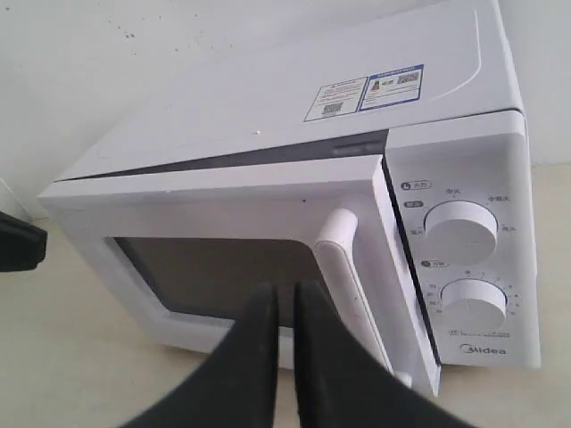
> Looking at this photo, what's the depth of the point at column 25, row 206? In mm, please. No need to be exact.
About 1076 millimetres.
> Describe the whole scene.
A white microwave with a dark door window and a vertical bar handle stands on a light beige surface in front of a pale wall, its door slightly ajar. Two round white knobs are on the control panel at the right, and stickers with printed codes are on top. Dark, blurry gripper parts show at the bottom, and another dark piece juts in at the left edge.
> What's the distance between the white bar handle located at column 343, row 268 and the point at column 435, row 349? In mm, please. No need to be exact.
Around 194 millimetres.
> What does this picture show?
It shows a white Midea microwave oven with its door partly open, sitting on a pale surface, with dark gripper parts at the edges of the view.
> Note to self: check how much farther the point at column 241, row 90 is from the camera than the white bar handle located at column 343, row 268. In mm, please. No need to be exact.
Roughly 223 millimetres.
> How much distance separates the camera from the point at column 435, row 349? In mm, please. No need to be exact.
I'd say 400 millimetres.
